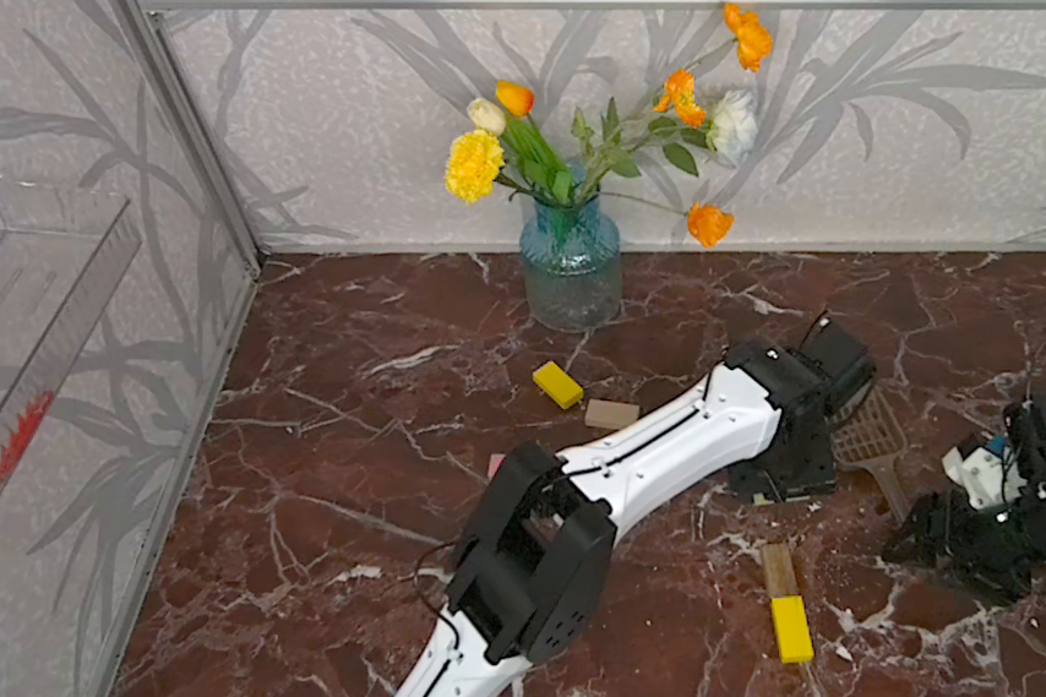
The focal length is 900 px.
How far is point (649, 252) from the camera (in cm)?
123.1
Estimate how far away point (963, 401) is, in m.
1.079
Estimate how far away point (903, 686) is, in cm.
86.9
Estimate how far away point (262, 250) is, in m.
1.252
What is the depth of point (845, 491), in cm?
100.2
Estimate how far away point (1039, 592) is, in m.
0.926
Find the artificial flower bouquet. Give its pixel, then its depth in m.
(495, 152), 0.924 m
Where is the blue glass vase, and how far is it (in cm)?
(571, 256), 105.9 cm
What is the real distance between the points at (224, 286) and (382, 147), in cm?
29.9
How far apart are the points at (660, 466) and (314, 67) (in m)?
0.712
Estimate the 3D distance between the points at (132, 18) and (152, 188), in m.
0.187
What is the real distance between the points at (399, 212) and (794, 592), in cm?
71.6
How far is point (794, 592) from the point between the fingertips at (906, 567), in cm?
11.6
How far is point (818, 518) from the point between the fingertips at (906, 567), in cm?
13.1
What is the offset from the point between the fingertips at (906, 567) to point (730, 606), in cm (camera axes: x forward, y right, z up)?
4.5, -16.6, -5.2
